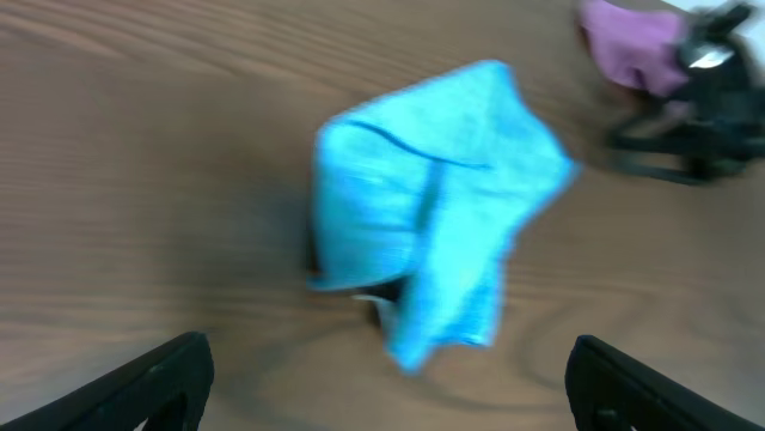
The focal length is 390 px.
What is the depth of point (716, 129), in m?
0.273
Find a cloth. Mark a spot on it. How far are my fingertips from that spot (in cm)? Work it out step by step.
Where the fingertips would meet: pixel (381, 354), depth ≈ 9.5 cm
Cloth: pixel (412, 189), depth ≈ 31.1 cm
Ahead = object depth − fingertip depth = 31.1 − 9.5 = 21.6 cm
Right of the fingertips ≈ 2.3 cm
Down from the fingertips ≈ -5.5 cm
Total distance = √(ahead² + right² + down²) = √(21.6² + 2.3² + (-5.5)²) = 22.4 cm
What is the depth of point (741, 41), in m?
0.311
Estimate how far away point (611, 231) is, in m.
0.408
